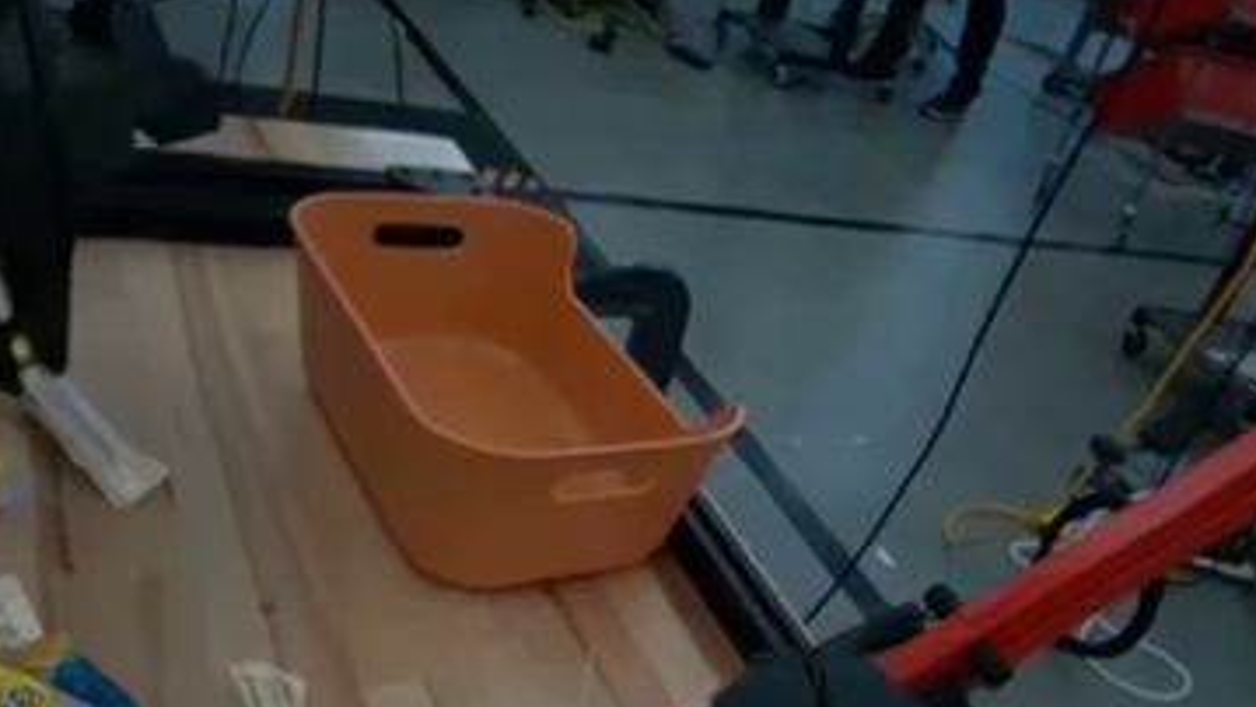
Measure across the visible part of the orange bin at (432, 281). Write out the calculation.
True size ~ 22.0 cm
Opposite edges: (312, 201), (642, 559)
Size in pixels = sqrt((642 - 312)**2 + (559 - 201)**2) = 487 px
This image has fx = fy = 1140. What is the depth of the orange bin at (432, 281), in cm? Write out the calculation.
Depth = focal length * true size / size in pixels = 1140 * 22.0 / 487 = 51.5 cm
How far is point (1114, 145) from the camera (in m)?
4.910
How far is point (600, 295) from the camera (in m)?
0.611
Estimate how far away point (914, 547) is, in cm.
216.9
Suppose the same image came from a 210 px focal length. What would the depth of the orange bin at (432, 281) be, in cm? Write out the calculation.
Depth = focal length * true size / size in pixels = 210 * 22.0 / 487 = 9.5 cm
